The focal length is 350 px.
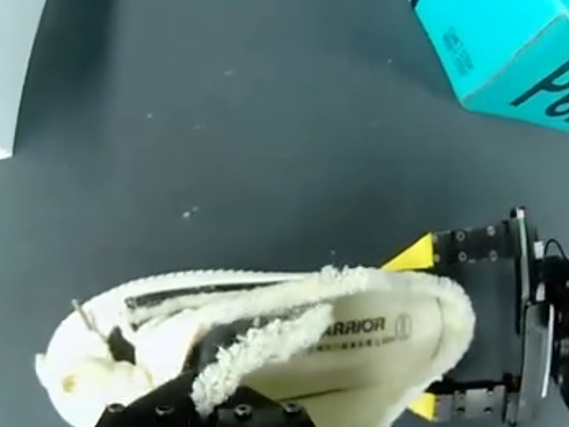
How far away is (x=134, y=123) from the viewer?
234 millimetres

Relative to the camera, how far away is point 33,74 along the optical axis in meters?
0.23

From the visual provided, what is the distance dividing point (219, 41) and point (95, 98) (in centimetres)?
11.3

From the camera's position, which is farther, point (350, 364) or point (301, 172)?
point (301, 172)

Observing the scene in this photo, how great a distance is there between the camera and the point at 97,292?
0.658 feet

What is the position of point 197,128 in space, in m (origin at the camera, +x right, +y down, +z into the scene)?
(-0.061, -0.062, 0.240)

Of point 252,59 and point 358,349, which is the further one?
point 252,59

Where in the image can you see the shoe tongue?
(242, 349)

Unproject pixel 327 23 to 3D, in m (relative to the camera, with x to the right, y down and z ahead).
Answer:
(0.049, -0.175, 0.287)

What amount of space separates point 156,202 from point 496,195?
0.29 metres

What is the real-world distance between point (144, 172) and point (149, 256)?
0.195ft

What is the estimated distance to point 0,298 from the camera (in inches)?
7.25

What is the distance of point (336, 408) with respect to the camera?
157 millimetres

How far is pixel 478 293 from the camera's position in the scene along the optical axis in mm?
250

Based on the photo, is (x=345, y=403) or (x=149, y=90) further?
(x=149, y=90)

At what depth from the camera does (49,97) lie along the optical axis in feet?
0.75

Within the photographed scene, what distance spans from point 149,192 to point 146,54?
0.12 meters

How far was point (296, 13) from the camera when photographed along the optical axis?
0.28 m
